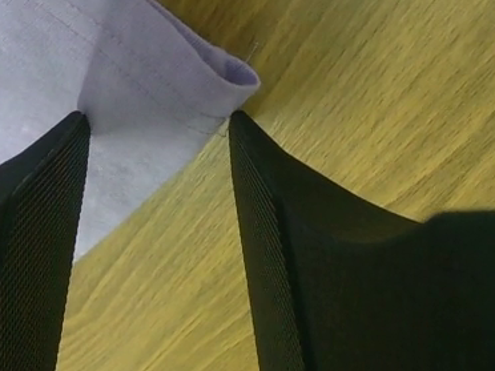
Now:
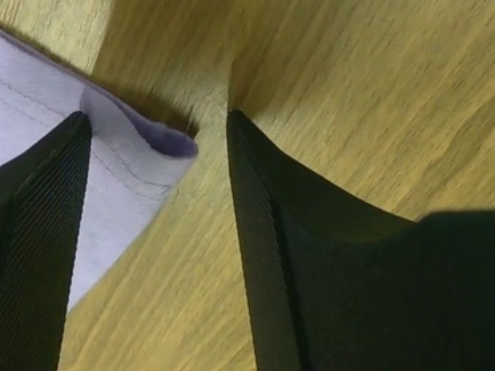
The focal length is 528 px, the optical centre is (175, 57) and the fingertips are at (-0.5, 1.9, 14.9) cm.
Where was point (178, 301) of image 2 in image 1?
[203, 248]
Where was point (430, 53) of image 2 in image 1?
out of view
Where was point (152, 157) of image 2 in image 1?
[211, 83]
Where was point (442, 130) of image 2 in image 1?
out of view
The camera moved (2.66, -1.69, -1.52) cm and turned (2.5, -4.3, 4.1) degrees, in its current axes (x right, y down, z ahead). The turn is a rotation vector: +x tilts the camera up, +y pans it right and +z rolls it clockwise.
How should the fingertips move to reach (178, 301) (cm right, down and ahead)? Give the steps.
Same point in image 1: (203, 248)
Lens distortion: small
With the camera's turn undone = (203, 248) rotated by (-2.5, 4.3, -4.1) degrees = (259, 272)
Disparity in x = 259 - 178 = 81 px
Pixels from centre = 259 - 175 = 84 px
Depth = (focal length * move right - pixels from centre * move ahead) / disparity = (528 * 2.66 - 84 * (-1.52)) / 81 = (1404.48 - (-127.68)) / 81 = 1532.16 / 81 = 18.9 cm
Right of the camera = (x - centre x) * depth / focal length = (178 - 175) * 18.9 / 528 = 0.1 cm
Down from the camera = (y - centre y) * depth / focal length = (301 - 57) * 18.9 / 528 = 8.7 cm
Offset = (right, down, depth) - fingertips = (0.1, 8.7, 18.9) - (-0.5, 1.9, 14.9) = (0.6, 6.8, 4.0) cm
Between the fingers? no
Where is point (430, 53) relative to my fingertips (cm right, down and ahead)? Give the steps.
Same point in image 1: out of view, so can't triangulate
Depth ≈ 13.7 cm
Right of the camera = (x - centre x) * depth / focal length = (430 - 175) * 13.7 / 528 = 6.6 cm
Down from the camera = (y - centre y) * depth / focal length = (53 - 57) * 13.7 / 528 = -0.1 cm
Offset = (right, down, depth) - fingertips = (6.6, -0.1, 13.7) - (-0.5, 1.9, 14.9) = (7.1, -2.0, -1.2) cm
Between the fingers? no
